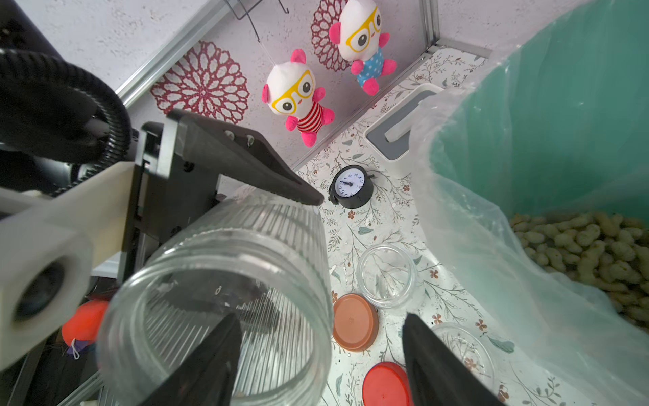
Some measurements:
hand lateral shift for the moldy peanuts located at (579, 243) - Right by 29.7 centimetres
fingertips to the moldy peanuts located at (579, 243) along approach axis - 15.3 centimetres
